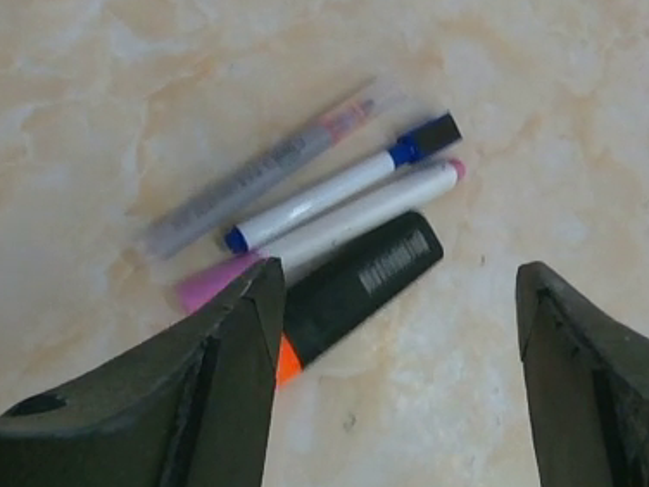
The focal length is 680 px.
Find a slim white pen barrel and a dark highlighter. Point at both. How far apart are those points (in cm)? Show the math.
Slim white pen barrel: at (318, 199), depth ≈ 25.3 cm
Dark highlighter: at (352, 285), depth ≈ 24.6 cm
Difference across the image ≈ 3.4 cm
Depth difference = 25.3 - 24.6 = 0.7 cm
Distance = sqrt(difference across the image^2 + depth difference^2) = sqrt(3.4^2 + 0.7^2) = 3.5 cm
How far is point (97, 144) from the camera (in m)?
0.229
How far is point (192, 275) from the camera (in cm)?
23.5
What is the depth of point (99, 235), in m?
0.225
